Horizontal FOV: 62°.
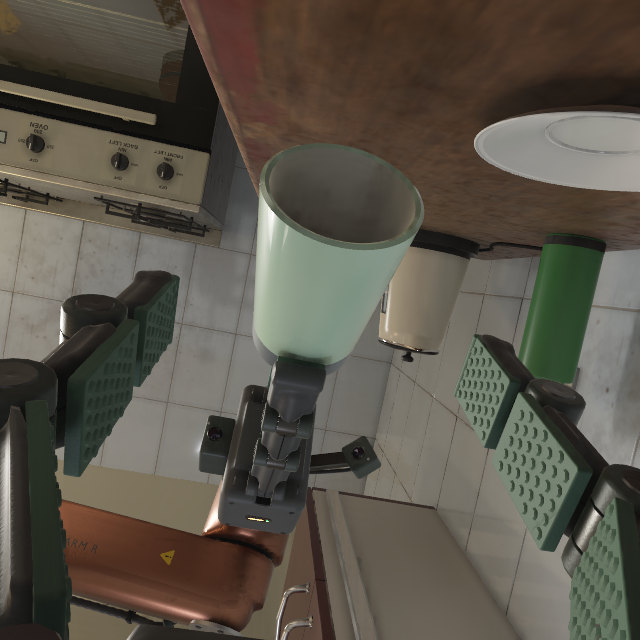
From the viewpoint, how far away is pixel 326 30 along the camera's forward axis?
0.269 metres

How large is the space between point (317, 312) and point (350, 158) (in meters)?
0.074

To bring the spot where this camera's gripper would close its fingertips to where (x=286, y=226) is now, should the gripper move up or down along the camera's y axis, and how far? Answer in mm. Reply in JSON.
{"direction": "up", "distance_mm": 47}

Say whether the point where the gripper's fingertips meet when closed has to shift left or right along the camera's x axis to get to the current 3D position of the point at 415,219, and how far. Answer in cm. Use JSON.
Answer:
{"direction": "right", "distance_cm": 3.8}

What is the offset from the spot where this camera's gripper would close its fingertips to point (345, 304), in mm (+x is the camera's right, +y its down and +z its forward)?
(10, -18, 59)

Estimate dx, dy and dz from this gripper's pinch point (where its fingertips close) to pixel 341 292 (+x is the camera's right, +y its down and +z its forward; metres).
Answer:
(0.008, -0.023, 0.051)

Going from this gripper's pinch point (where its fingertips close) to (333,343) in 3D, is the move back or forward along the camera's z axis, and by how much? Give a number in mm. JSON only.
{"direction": "forward", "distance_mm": 85}

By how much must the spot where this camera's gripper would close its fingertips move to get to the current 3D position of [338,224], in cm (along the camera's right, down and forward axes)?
(0.8, -6.0, 10.1)

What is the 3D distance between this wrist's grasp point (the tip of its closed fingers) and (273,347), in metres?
0.099

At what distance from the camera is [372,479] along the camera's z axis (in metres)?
2.002

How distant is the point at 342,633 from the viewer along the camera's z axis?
0.777 meters

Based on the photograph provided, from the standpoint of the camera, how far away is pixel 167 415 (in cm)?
201.3

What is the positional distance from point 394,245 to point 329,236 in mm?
76

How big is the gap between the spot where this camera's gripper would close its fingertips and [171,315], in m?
0.051

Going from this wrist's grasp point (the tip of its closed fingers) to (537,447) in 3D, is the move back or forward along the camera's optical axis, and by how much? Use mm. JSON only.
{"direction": "back", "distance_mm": 39}

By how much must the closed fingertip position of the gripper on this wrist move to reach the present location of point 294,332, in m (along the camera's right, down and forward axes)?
(-0.013, -0.005, 0.078)

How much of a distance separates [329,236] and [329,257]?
0.075 m

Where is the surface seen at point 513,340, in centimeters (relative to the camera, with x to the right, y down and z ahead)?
(39.2, 4.2, 108.2)

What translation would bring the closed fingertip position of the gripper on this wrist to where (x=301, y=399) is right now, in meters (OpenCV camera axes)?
(-0.010, 0.028, 0.096)

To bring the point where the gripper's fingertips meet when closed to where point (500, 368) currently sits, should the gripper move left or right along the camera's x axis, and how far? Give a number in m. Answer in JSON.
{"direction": "right", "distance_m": 0.053}
